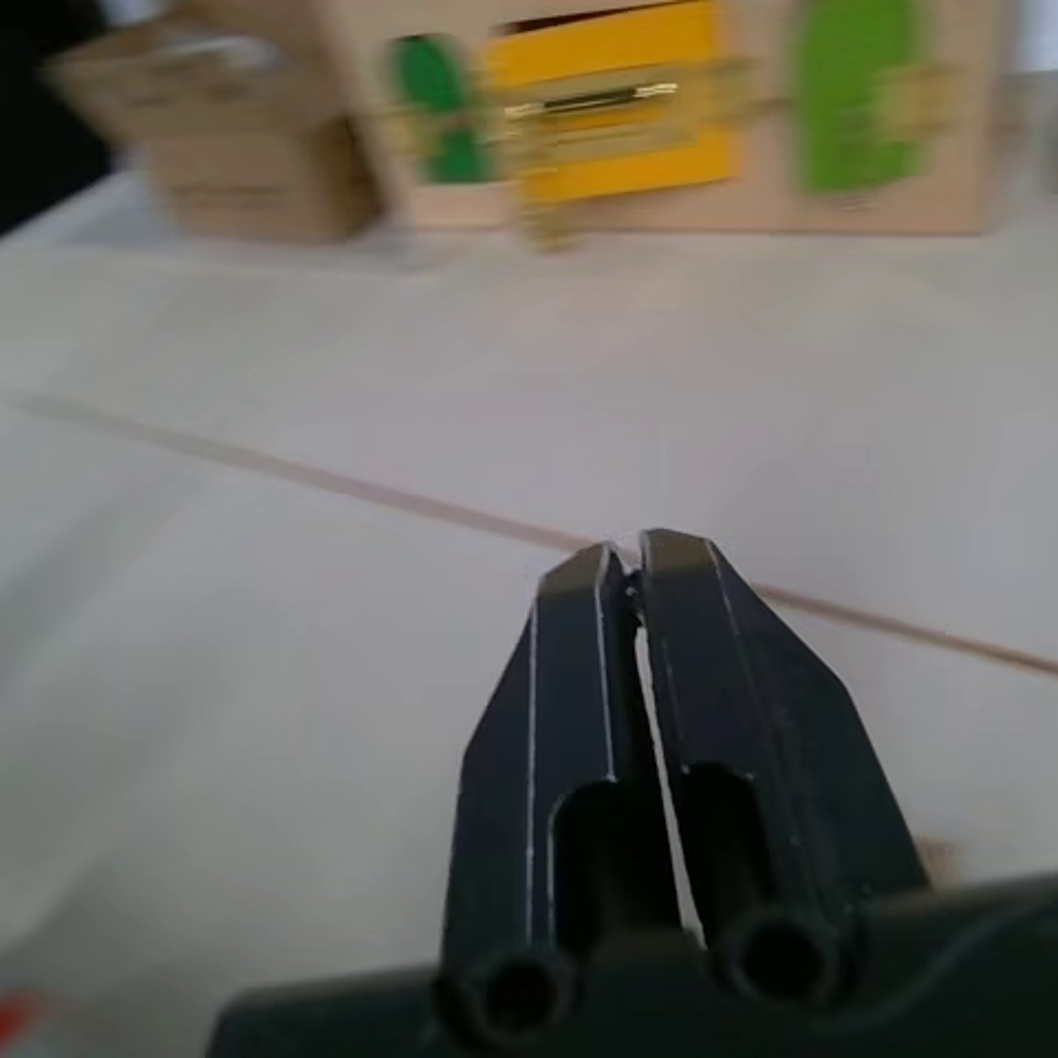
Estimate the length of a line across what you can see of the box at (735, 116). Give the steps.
Real span ≈ 28.1 cm
Edge pixels: (360, 116), (1001, 116)
Span in pixels = 1001 - 360 = 641 px
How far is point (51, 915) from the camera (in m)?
0.20
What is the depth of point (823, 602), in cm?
21.9
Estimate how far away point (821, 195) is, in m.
0.34
